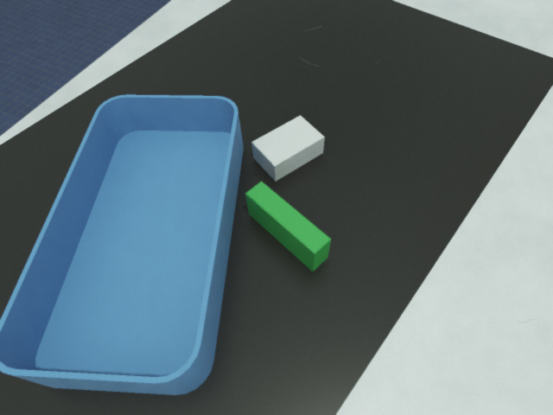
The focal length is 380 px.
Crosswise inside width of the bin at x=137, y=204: 10.2cm
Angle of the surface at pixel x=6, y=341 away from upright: 0 degrees
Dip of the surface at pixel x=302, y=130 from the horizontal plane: 0 degrees
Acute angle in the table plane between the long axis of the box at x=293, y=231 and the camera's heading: 41 degrees
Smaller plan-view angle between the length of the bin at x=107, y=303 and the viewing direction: 6 degrees
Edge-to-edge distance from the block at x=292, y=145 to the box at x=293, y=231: 2.1cm
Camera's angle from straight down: 34 degrees
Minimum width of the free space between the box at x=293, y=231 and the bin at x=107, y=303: 1.1cm
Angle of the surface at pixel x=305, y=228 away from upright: 90 degrees
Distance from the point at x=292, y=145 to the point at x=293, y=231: 7.9cm
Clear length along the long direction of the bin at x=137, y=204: 19.6cm
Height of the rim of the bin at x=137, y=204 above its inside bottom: 3.5cm
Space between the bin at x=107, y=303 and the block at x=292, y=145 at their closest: 0.9cm
